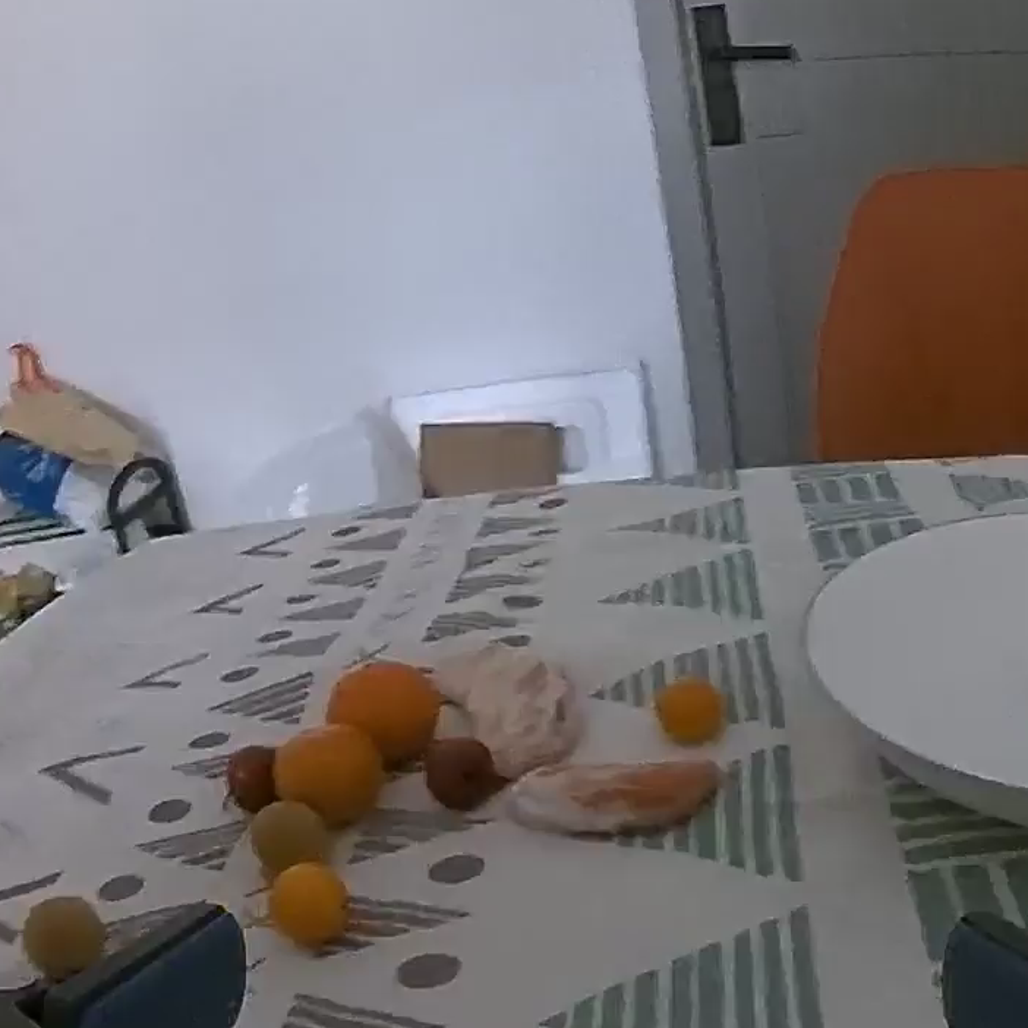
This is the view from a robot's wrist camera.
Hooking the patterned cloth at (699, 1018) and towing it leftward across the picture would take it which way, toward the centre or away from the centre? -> toward the centre
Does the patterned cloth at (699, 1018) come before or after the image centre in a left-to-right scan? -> after
